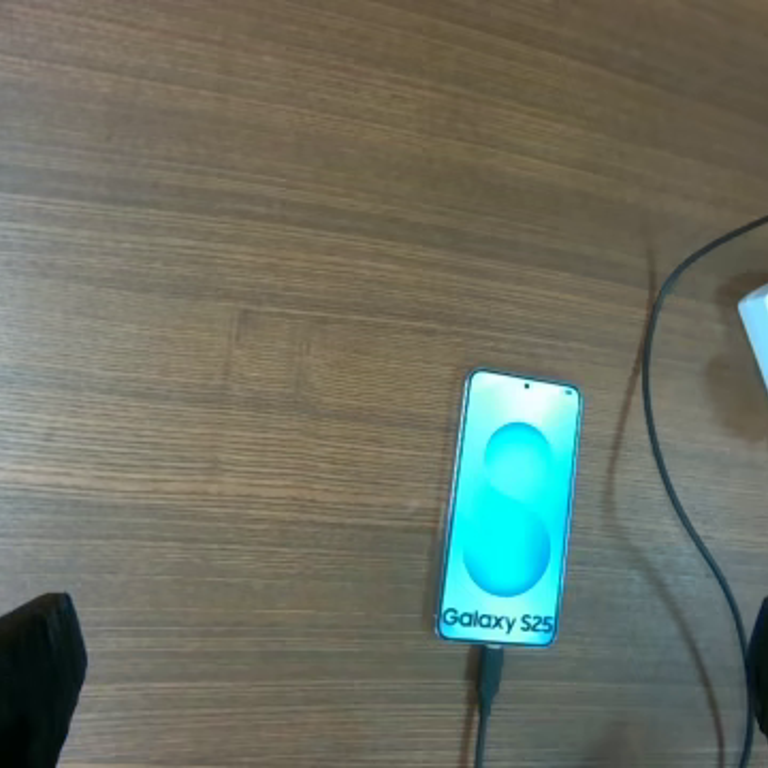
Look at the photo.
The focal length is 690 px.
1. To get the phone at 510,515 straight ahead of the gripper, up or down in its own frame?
down
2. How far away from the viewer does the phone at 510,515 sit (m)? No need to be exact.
0.38
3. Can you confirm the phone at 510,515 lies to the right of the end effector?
Yes
